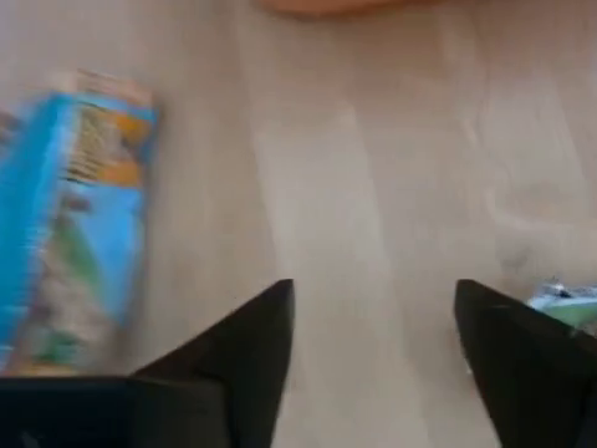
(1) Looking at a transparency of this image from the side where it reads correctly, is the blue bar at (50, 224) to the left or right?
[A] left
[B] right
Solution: [A]
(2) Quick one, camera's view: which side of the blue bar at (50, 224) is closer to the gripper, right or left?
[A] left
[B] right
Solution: [B]
